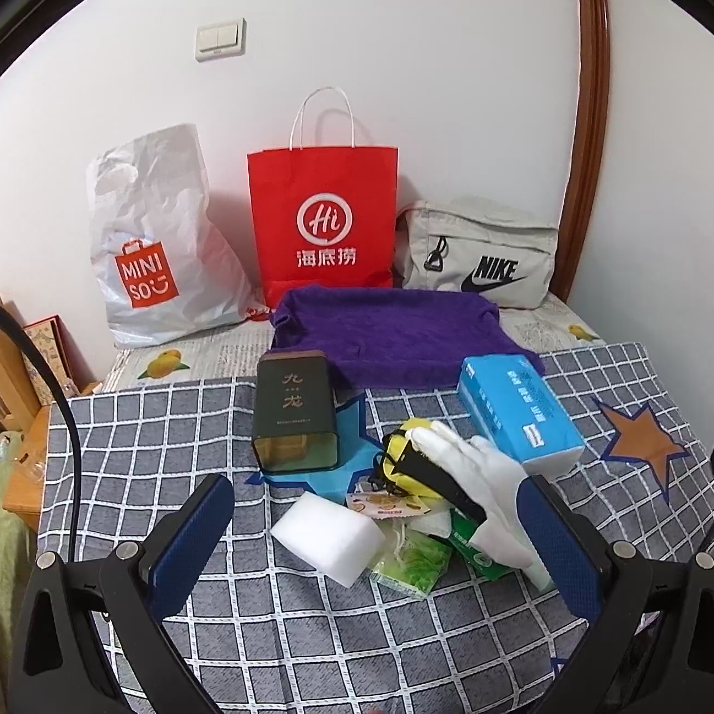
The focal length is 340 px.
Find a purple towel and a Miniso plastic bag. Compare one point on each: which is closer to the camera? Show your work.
Purple towel: at (377, 337), depth ≈ 50.2 cm
Miniso plastic bag: at (169, 275), depth ≈ 39.1 cm
Comparison: 39.1 < 50.2
Closer to the camera: Miniso plastic bag
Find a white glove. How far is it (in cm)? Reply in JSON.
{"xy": [490, 479], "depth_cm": 28.4}
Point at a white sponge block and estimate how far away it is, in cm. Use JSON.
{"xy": [334, 538], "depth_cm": 22.5}
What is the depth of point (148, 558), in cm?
5.9
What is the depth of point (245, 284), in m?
0.526
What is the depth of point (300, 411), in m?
0.310
